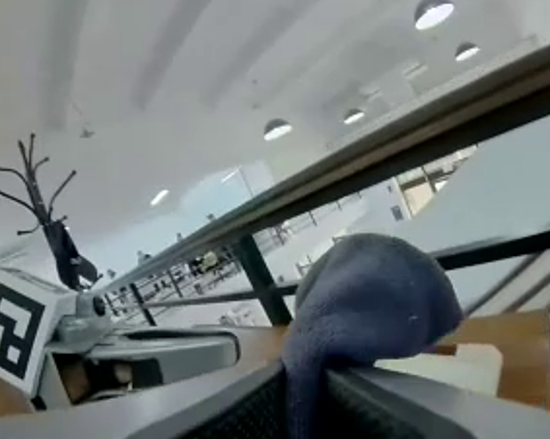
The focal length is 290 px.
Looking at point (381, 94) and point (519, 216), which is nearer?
point (519, 216)

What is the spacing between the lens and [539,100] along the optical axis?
0.860 ft

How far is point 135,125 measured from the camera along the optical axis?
16.719ft

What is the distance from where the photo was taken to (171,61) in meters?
4.456

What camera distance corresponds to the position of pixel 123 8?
3096 millimetres

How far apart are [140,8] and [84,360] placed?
14.819 feet

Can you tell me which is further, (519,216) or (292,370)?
(519,216)

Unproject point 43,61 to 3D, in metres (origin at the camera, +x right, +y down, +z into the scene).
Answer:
(-3.096, -2.069, 3.117)

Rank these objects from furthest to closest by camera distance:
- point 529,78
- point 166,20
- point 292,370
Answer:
1. point 166,20
2. point 529,78
3. point 292,370

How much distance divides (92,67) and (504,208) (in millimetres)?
5180

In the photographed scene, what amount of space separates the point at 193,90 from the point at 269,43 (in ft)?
5.556

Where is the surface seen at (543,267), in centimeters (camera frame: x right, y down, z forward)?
(178.1, 32.5, 150.5)

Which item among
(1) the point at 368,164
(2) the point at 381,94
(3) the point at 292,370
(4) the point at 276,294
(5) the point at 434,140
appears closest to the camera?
(3) the point at 292,370

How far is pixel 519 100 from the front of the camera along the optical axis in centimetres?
27.6

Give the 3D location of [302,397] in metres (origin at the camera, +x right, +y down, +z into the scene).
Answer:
(0.009, 0.063, 0.095)

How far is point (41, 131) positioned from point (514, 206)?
630.9cm

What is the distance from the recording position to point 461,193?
1859 mm

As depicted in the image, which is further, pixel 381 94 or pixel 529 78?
pixel 381 94

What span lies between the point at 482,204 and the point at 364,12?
5.048 meters

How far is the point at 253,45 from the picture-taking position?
4.945 meters

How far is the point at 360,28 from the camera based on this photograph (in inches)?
208.99

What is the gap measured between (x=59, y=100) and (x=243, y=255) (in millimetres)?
4903

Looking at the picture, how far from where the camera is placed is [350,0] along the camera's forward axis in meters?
4.501
